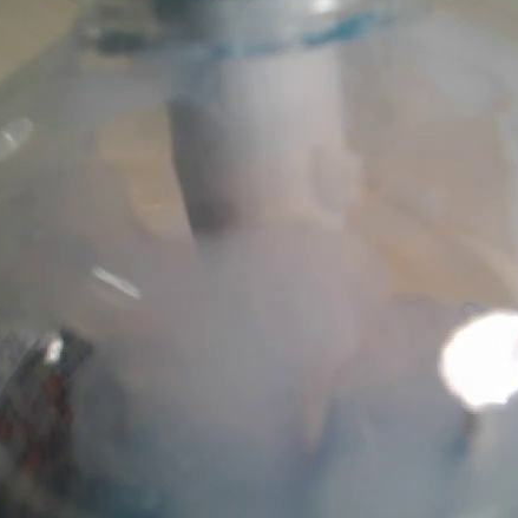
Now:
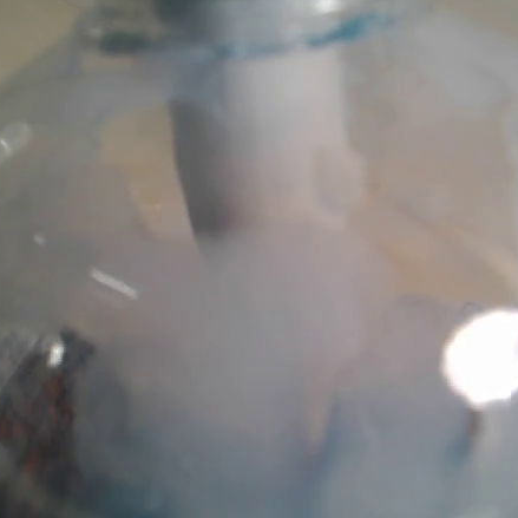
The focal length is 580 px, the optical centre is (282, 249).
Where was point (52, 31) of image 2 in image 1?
[54, 29]
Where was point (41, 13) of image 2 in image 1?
[44, 11]
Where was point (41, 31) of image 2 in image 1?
[44, 29]
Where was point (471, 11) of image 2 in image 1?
[473, 16]
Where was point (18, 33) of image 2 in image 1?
[20, 31]
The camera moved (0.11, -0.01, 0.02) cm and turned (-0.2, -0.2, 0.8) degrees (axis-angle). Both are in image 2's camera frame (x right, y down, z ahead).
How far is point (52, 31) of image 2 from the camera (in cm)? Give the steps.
In image 1: (54, 29)
Lens distortion: small
Without the rotation = (54, 29) rotated by (0.2, 0.2, -0.8) degrees = (53, 30)
Parallax in x = 53 - 52 = 1 px, too small to triangulate
Depth by eye: about 56.5 cm
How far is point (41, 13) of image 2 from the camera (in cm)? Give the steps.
In image 1: (44, 11)
Lens distortion: small
Without the rotation = (44, 11) rotated by (0.2, 0.2, -0.8) degrees = (43, 12)
Parallax in x = 43 - 41 = 2 px, too small to triangulate
Depth by eye: about 59.7 cm
